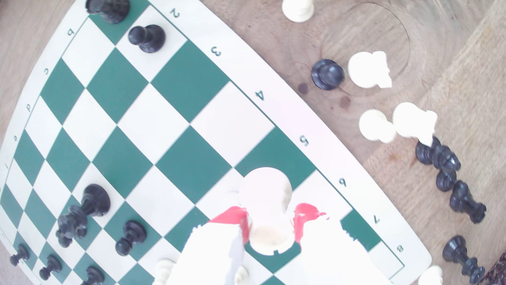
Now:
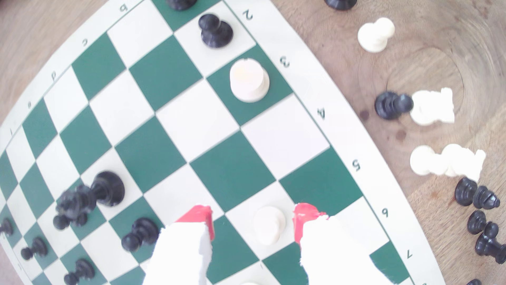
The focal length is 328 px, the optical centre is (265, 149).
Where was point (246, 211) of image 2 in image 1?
[213, 200]
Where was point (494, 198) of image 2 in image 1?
[453, 160]
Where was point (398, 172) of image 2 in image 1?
[348, 139]
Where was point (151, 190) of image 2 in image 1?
[130, 194]
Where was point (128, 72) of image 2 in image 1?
[86, 91]
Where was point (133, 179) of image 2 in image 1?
[114, 187]
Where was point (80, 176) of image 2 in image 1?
[71, 193]
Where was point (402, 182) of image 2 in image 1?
[354, 148]
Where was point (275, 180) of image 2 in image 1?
[231, 167]
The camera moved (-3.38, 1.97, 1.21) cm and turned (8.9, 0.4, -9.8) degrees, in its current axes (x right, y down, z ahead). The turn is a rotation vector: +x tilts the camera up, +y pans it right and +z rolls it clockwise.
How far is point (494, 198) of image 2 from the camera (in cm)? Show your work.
In image 1: (453, 160)
Lens distortion: too large to triangulate
Estimated depth ≈ 14.5 cm
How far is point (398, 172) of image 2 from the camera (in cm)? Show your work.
In image 1: (348, 139)
Lens distortion: too large to triangulate
Estimated depth ≈ 18.7 cm
